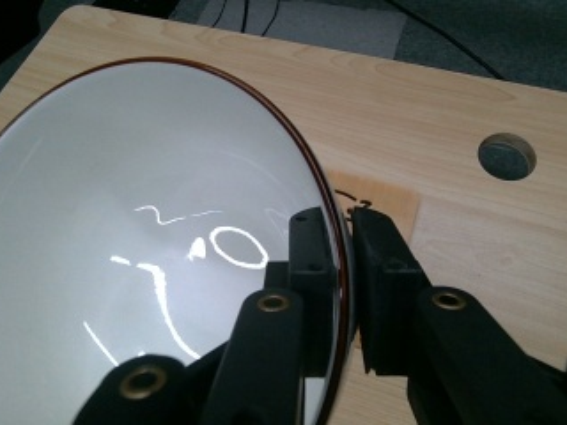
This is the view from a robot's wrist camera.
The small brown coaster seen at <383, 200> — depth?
About 333 mm
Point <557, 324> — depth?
About 277 mm
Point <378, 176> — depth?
About 348 mm
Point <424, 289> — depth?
About 73 mm
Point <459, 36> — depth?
About 1253 mm
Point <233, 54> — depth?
About 434 mm
